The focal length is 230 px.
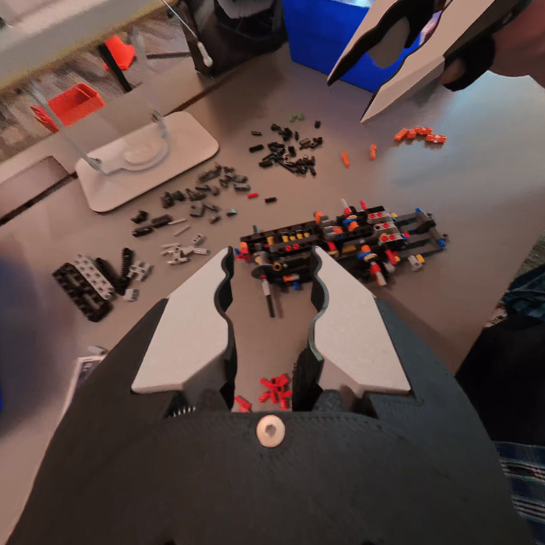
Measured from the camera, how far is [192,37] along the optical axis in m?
0.457

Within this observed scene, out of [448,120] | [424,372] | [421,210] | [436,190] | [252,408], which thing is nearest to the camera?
[424,372]

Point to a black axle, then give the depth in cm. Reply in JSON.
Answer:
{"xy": [269, 297], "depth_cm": 23.9}

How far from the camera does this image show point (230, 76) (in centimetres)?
49.3

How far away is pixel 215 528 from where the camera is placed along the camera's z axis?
37 mm

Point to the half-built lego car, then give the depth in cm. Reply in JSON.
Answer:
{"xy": [348, 238], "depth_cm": 24.2}

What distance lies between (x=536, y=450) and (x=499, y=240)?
0.203 meters

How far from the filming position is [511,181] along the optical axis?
28.8 cm

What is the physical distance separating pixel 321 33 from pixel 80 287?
1.829 feet

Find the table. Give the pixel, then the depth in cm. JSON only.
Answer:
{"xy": [442, 183], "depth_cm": 30.0}

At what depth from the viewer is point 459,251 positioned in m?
0.255

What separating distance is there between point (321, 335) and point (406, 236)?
23.6 centimetres

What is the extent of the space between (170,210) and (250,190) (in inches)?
4.74

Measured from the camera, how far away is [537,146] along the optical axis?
0.308 m

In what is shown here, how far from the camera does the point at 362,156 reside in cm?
34.0

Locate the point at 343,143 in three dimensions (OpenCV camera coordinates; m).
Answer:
(0.110, -0.202, 0.357)

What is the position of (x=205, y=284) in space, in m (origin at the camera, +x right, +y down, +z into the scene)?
(-0.029, 0.005, 0.100)

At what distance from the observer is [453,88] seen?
0.711 ft

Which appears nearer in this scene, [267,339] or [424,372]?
[424,372]

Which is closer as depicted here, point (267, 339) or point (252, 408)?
point (252, 408)
